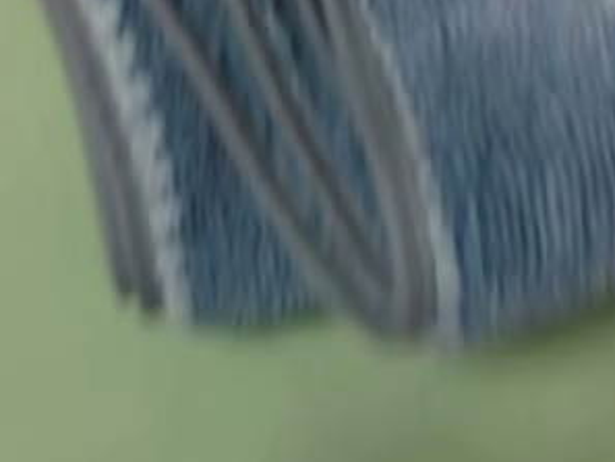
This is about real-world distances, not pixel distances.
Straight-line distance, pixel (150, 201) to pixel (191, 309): 1.0 inches.
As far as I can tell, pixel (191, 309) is 11.1 inches from the camera.
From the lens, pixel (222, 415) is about 11.8 inches away.
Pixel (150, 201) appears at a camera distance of 10.8 inches.
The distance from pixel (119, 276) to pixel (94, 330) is 0.7 inches.
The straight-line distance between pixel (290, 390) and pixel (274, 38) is 3.3 inches.
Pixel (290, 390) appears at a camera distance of 11.7 inches.
